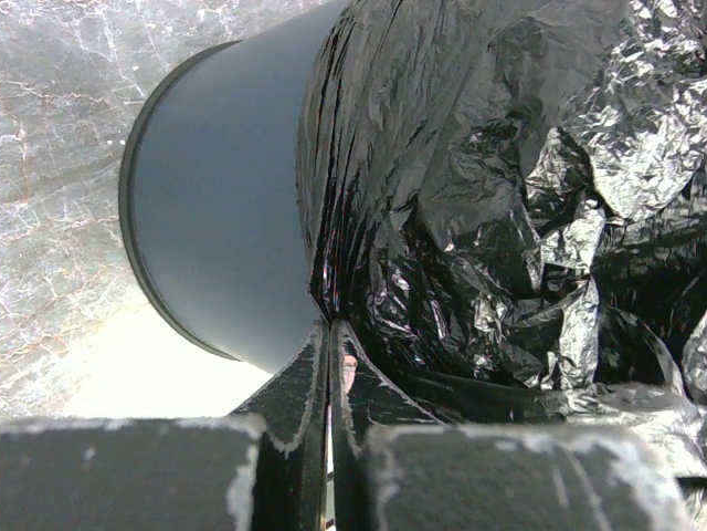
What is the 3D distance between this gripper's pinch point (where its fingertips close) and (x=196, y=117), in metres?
0.15

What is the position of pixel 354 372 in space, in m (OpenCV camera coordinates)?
(0.000, 0.022, 0.098)

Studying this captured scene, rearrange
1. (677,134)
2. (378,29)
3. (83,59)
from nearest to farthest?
(677,134) < (378,29) < (83,59)

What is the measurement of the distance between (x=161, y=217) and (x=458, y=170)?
0.633ft

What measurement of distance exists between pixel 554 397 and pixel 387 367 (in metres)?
0.04

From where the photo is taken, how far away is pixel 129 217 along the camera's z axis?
0.28m

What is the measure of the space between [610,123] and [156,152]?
0.753ft

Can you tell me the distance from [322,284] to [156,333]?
208 millimetres

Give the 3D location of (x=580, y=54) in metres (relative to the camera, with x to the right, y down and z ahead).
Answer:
(0.050, -0.046, 0.106)

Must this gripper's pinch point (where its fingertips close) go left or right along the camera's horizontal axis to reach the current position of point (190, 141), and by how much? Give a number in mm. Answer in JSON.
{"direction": "left", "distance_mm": 75}

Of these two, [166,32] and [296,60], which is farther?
[166,32]

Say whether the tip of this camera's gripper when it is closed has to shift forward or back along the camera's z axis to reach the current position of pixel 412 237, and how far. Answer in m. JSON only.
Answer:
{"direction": "back", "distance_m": 0.031}

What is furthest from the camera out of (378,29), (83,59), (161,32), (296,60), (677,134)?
(161,32)

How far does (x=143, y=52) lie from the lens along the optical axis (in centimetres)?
28.1

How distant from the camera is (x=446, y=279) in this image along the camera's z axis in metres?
0.11

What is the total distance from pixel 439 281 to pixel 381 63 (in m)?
0.06

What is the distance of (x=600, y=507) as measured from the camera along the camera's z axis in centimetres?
3.0

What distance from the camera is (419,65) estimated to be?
0.402 ft

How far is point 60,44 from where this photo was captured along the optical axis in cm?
25.2

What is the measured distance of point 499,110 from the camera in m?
0.11

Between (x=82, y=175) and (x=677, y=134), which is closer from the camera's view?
(x=677, y=134)

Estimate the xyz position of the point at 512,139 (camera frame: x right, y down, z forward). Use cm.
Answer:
(3.6, -2.8, 10.9)

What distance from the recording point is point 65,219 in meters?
0.26

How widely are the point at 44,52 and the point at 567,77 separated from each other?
0.871 feet

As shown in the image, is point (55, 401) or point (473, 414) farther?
point (55, 401)

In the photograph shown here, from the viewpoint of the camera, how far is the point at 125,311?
0.29 m

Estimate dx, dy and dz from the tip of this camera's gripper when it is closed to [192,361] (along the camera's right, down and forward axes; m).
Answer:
(-0.103, 0.047, 0.175)
